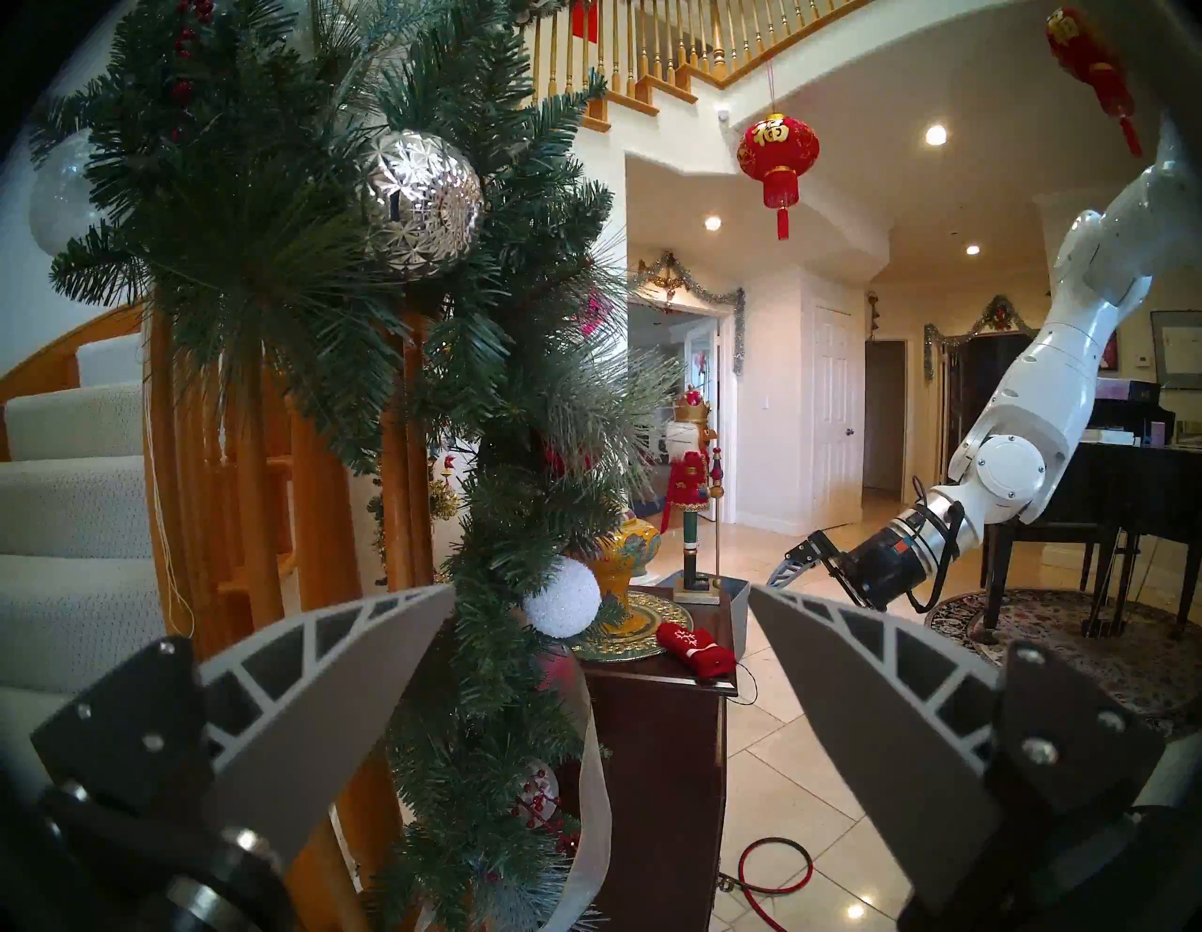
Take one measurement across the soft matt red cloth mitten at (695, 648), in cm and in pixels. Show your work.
True size ≈ 11.2 cm
Edge pixels: (662, 623), (728, 674)
Size in pixels = √((728 - 662)² + (674 - 623)²) = 83 px
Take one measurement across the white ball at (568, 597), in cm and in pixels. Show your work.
True size ≈ 6.7 cm
Edge pixels: (541, 632), (590, 571)
Size in pixels = √((590 - 541)² + (632 - 571)²) = 78 px
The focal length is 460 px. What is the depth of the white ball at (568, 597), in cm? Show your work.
Distance from the camera = focal length · true size / size in pixels = 460 · 6.7 / 78 = 39.5 cm
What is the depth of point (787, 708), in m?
1.514
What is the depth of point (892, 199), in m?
2.932
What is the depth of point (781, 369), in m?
3.772
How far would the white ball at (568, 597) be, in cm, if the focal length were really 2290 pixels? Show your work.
Distance from the camera = focal length · true size / size in pixels = 2290 · 6.7 / 78 = 196.7 cm
